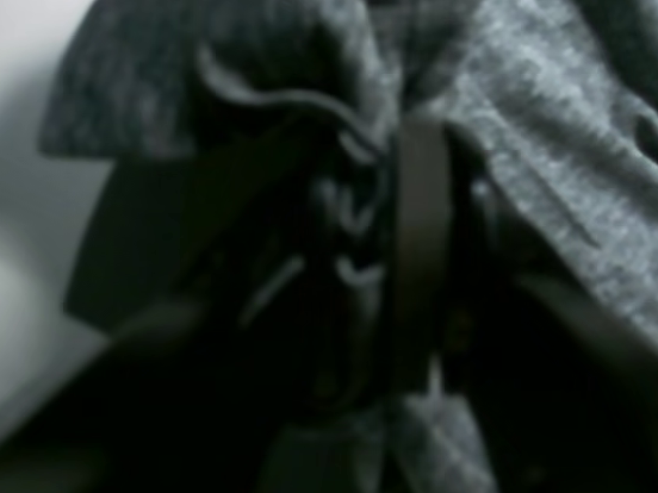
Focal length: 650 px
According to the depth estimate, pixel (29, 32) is 0.150 metres from the camera.
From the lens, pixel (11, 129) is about 0.146 metres away.
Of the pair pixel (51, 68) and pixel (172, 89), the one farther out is pixel (51, 68).
